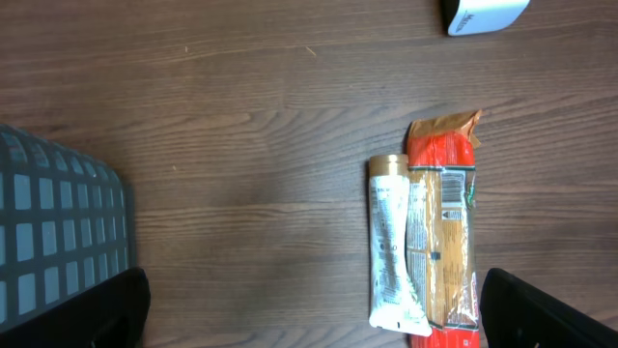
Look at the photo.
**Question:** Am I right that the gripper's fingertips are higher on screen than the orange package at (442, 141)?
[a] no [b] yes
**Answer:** [a] no

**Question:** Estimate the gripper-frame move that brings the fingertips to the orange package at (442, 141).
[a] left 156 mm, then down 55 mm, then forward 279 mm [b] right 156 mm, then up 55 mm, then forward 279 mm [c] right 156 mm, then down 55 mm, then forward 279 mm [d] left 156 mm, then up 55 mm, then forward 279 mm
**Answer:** [c] right 156 mm, then down 55 mm, then forward 279 mm

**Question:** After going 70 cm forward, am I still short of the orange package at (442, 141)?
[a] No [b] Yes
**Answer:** [a] No

